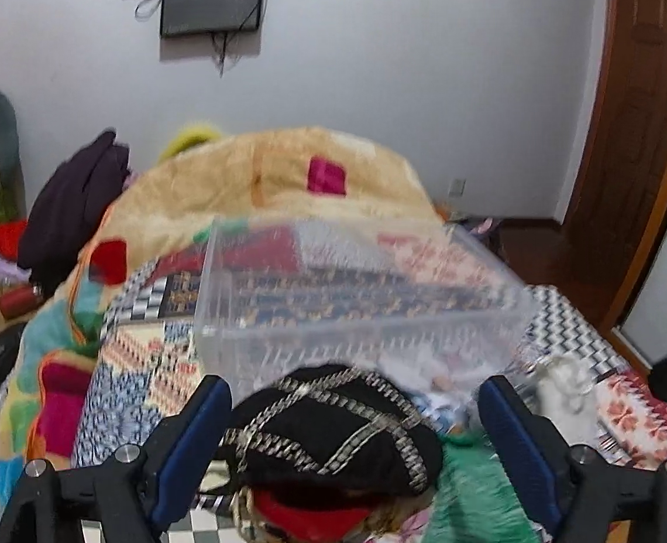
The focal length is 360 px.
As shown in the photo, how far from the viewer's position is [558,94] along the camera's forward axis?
5.264 feet

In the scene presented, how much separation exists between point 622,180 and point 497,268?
192.3 cm

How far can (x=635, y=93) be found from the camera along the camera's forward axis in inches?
49.29

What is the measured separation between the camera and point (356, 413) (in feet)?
0.560

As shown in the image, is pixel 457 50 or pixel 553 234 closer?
pixel 457 50

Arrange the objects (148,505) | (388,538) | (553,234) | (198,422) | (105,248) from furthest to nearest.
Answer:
(553,234) > (105,248) > (388,538) > (198,422) > (148,505)

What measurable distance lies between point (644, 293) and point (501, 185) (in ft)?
3.612

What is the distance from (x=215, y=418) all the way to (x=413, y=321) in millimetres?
155

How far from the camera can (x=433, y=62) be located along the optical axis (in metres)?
1.420

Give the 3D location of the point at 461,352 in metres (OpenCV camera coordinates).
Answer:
(0.098, 0.062, 0.259)

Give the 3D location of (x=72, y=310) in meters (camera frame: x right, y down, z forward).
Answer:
(-0.425, 0.059, 0.470)

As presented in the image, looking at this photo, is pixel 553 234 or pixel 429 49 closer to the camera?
pixel 429 49

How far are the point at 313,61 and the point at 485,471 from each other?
153.8 centimetres

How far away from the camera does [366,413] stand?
0.569ft

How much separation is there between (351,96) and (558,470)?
1609 millimetres

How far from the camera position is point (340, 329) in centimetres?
21.3

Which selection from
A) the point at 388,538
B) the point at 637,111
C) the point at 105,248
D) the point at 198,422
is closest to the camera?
the point at 198,422

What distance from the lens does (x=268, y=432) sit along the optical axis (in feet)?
0.507

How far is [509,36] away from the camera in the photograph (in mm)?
1384

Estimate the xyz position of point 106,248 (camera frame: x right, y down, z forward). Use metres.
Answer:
(-0.415, -0.046, 0.563)

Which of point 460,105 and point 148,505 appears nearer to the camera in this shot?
point 148,505

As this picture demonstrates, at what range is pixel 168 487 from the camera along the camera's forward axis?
0.064m

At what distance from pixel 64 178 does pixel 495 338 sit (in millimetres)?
920
